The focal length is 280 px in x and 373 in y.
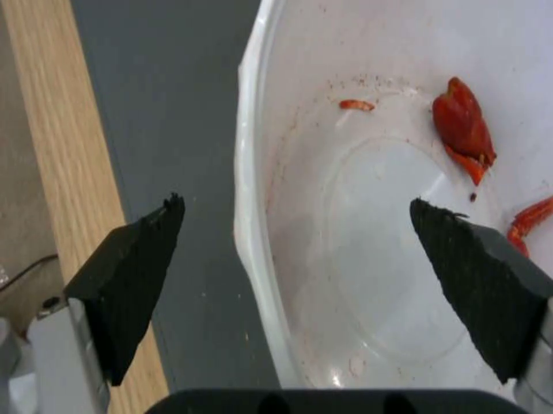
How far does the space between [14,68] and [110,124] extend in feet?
0.19

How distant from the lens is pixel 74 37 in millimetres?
168

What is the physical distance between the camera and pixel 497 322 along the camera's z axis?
8.1 cm

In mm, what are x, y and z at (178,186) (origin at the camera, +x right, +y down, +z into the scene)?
(-57, -9, 163)

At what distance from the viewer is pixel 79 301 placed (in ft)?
0.22

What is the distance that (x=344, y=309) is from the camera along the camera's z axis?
16.9 centimetres

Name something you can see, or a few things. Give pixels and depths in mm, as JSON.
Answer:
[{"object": "bowl", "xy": [369, 241], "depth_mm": 182}]

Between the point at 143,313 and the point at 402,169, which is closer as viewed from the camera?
the point at 143,313

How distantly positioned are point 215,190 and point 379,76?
131mm

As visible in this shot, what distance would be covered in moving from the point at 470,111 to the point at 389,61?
0.198ft

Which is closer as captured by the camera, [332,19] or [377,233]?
[332,19]

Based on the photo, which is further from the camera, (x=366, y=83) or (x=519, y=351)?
(x=366, y=83)

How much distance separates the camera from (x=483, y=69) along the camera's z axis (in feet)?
0.60

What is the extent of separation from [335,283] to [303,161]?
2.43 inches

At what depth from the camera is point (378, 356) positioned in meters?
0.17

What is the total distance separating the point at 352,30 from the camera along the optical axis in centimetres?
16.5

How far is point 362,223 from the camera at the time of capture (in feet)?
0.60

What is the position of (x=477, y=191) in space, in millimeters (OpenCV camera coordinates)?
(149, -9, 206)
